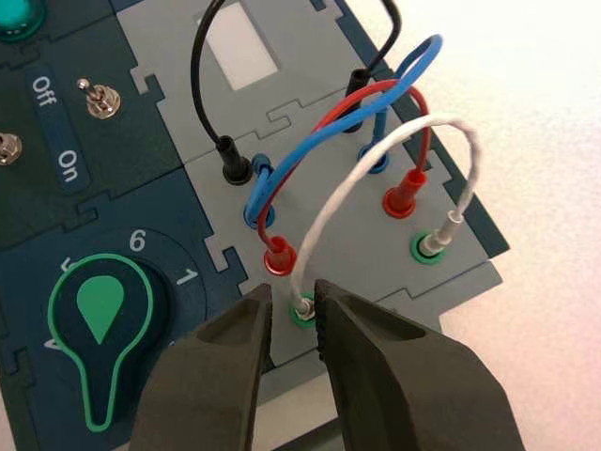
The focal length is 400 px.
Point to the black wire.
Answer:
[197,70]

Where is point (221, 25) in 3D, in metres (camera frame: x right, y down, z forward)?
(-0.041, -0.103, 0.201)

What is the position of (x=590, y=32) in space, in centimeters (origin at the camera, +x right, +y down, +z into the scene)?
(20.5, -13.8, 29.7)

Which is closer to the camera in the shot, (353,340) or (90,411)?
(353,340)

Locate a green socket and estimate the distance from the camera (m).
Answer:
(428, 248), 0.163 m

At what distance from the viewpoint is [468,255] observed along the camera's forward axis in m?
0.17

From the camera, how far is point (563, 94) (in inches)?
11.26

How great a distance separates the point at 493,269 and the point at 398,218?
1.69 inches

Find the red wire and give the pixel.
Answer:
(331, 116)

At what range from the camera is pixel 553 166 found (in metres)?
0.27

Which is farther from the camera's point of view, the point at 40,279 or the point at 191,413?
the point at 40,279

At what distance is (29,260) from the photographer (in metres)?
0.17

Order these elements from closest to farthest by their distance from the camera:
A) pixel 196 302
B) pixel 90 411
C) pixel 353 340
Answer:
pixel 353 340 < pixel 90 411 < pixel 196 302

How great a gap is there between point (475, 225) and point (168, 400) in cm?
14.6

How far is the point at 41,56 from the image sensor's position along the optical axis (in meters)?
0.20

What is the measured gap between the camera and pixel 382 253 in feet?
0.56

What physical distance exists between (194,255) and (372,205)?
0.08 metres

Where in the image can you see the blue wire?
(316,136)

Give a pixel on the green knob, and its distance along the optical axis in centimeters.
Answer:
[100, 311], 14.5 centimeters

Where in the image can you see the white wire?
[354, 173]

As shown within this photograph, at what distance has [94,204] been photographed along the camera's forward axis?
177 mm

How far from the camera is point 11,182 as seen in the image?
18.0 centimetres

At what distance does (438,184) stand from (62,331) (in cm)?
16.4
